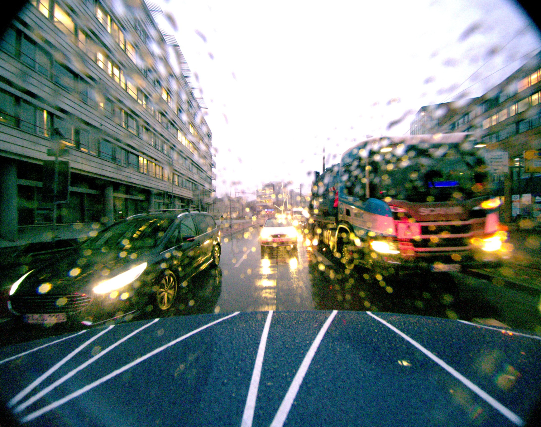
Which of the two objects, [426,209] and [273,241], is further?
[273,241]

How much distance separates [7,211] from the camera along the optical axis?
8908 mm

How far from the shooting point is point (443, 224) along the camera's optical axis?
3384mm

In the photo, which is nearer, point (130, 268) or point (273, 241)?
point (130, 268)

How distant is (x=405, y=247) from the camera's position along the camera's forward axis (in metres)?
3.36

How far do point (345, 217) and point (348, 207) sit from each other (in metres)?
0.29

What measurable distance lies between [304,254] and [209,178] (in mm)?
41499

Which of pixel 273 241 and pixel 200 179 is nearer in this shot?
pixel 273 241

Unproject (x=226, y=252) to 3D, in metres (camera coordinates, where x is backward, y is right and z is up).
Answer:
(-8.73, -2.08, -1.71)

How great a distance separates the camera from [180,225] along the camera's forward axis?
4.06 metres

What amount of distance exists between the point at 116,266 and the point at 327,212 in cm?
595

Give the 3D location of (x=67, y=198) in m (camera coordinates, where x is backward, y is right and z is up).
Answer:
(-8.79, -9.45, 0.78)

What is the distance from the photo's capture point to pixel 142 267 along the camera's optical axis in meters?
2.89

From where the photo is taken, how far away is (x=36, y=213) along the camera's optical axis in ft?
34.9

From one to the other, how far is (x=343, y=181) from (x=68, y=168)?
1199 centimetres

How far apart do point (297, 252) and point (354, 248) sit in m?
4.28

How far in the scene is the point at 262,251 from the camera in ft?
28.8

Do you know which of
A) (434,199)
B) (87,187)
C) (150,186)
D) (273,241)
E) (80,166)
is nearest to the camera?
(434,199)

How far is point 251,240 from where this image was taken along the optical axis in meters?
12.5

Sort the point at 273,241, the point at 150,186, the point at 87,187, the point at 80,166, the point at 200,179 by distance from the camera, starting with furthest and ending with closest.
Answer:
the point at 200,179 > the point at 150,186 > the point at 87,187 > the point at 80,166 > the point at 273,241

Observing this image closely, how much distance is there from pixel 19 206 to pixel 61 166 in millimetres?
3953

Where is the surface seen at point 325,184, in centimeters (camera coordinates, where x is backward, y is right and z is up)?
(-759, 215, 123)

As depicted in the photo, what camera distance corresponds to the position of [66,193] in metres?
8.77
